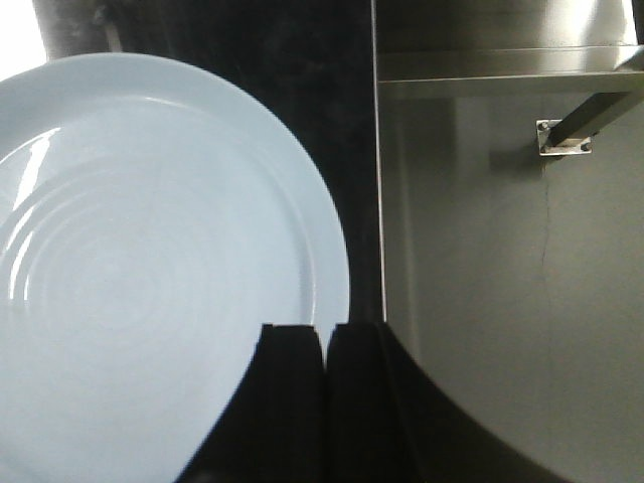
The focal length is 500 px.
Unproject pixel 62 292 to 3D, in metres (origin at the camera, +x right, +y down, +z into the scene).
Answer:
(-0.107, 0.026, 0.208)

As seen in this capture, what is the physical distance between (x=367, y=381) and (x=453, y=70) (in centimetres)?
61.7

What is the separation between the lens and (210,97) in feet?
0.665

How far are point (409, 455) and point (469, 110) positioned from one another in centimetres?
106.1

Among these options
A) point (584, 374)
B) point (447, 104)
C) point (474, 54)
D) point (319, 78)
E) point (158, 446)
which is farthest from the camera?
point (447, 104)

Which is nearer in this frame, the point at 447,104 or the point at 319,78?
the point at 319,78

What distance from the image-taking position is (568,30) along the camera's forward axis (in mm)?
651

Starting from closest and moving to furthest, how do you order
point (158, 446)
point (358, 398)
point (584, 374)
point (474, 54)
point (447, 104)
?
point (358, 398) → point (158, 446) → point (474, 54) → point (584, 374) → point (447, 104)

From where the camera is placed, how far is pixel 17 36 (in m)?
0.230

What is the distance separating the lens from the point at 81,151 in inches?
8.47

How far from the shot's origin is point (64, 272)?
209 millimetres

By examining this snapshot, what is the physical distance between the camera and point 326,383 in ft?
0.292

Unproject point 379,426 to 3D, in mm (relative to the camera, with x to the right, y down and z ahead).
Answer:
(9, 31, 78)

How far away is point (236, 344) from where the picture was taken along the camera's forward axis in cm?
20.0

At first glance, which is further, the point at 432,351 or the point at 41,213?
the point at 432,351

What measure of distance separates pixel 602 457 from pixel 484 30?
2.624ft

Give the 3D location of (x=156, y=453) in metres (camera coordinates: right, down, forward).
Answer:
(-0.064, 0.087, 0.195)

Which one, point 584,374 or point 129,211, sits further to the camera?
point 584,374

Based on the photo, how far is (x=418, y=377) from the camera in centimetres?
9.0

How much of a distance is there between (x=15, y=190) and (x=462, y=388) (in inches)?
35.96

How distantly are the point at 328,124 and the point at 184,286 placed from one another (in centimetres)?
9.1

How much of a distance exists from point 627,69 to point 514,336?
0.521 metres

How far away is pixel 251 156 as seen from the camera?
0.207 meters
